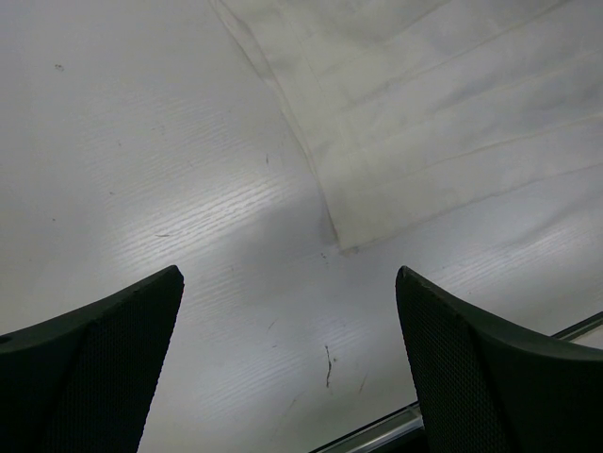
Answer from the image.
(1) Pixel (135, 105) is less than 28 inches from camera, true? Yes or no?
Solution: yes
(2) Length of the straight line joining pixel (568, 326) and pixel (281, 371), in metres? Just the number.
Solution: 0.290
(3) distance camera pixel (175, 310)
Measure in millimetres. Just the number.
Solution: 139
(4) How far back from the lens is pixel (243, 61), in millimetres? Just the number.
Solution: 328
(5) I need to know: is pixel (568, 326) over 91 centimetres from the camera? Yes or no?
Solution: no
